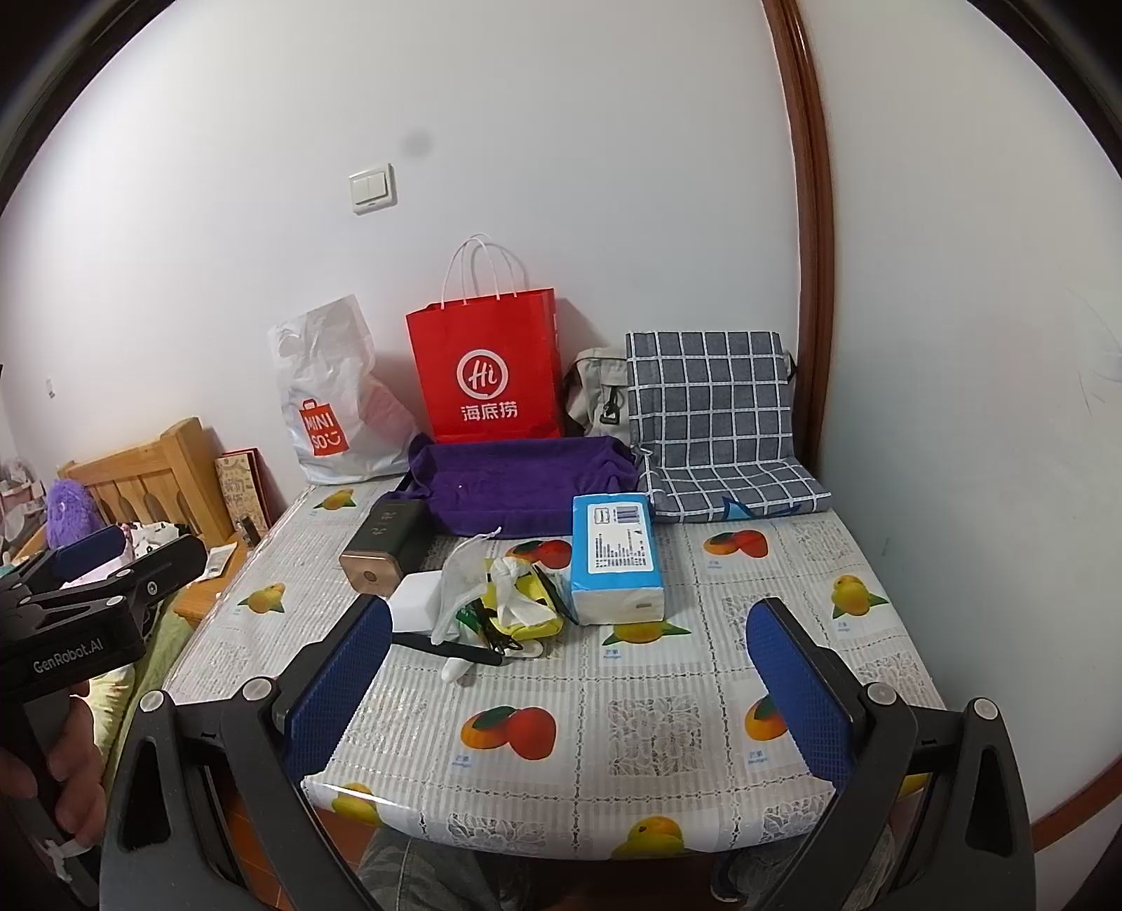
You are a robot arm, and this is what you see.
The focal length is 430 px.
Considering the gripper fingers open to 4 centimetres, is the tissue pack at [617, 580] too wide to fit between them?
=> yep
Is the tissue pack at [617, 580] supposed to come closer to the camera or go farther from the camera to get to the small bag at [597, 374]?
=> farther
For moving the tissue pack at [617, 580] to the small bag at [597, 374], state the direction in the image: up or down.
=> up
